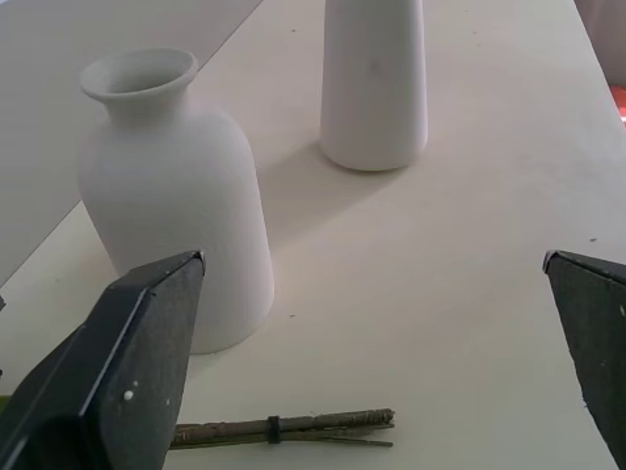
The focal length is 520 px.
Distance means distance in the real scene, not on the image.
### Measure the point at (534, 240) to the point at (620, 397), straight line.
about 10.0 inches

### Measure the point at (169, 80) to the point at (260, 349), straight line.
about 5.6 inches

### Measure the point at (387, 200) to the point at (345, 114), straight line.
about 2.6 inches

